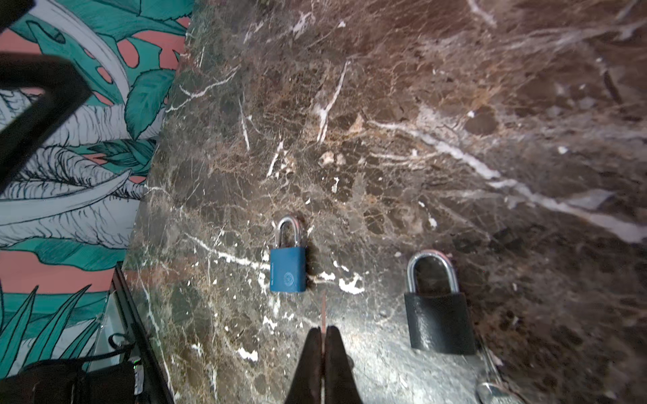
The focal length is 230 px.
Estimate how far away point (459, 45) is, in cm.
14.7
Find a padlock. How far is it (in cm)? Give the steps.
Location: (441, 331)
Opposite edges: (406, 308), (465, 300)
Size in the image = sqrt((465 - 406)^2 + (308 - 300)^2) = 60 px
Actual size: about 3.1 cm
Distance = focal length * actual size / size in the image = 230 * 3.1 / 60 = 11.9 cm
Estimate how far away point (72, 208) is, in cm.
47.1
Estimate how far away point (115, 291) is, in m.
0.52
